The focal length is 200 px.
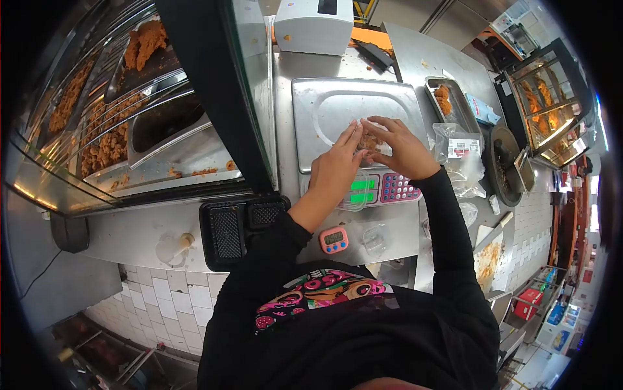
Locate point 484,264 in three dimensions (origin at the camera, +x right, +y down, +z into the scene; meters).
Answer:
(0.711, 0.252, 0.537)

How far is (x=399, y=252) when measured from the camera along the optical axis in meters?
0.518

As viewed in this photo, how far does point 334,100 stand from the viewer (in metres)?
0.408

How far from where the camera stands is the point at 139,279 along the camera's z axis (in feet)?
3.591

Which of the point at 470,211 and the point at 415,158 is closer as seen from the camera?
the point at 415,158

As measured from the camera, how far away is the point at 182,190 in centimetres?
34.7

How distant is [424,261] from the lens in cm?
52.5

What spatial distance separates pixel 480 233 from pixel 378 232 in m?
0.460

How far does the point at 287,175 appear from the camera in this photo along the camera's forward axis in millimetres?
604

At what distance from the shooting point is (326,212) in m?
0.318

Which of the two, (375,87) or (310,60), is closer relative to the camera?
(375,87)

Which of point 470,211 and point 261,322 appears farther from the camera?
point 470,211

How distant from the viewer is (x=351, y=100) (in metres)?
0.410

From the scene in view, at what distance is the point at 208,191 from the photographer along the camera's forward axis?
345 mm

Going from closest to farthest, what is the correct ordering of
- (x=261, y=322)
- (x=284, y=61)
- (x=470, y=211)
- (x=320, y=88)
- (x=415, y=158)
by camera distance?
(x=261, y=322)
(x=415, y=158)
(x=320, y=88)
(x=470, y=211)
(x=284, y=61)

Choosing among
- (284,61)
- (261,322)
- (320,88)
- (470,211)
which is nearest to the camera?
(261,322)

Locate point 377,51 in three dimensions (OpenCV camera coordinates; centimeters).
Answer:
(22.6, -48.5, 48.3)

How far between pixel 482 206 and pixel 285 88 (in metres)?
0.819

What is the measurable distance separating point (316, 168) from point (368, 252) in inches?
11.75

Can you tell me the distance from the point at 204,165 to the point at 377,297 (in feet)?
1.260

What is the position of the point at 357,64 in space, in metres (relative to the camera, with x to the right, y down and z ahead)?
(0.159, -0.439, 0.517)

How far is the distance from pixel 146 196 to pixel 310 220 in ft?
1.194

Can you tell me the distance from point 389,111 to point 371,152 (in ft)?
0.484
